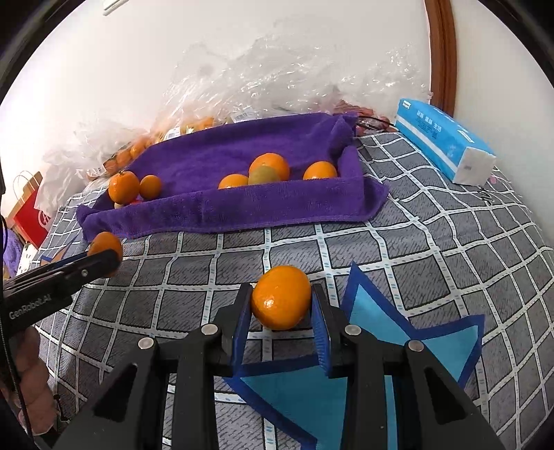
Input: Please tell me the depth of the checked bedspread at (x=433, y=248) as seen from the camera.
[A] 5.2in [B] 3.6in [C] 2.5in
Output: [A] 5.2in
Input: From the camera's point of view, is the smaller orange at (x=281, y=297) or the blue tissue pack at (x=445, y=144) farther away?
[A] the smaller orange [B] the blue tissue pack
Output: [B] the blue tissue pack
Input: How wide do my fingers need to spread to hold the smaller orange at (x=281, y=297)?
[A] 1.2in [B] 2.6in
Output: [A] 1.2in
